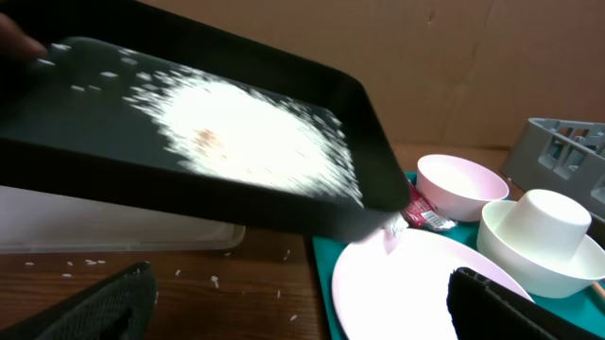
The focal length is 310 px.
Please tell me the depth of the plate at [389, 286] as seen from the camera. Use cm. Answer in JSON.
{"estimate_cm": 29.5}
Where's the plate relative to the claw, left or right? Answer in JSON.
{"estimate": "right"}
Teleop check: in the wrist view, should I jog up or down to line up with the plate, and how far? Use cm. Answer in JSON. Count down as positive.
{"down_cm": 15.8}
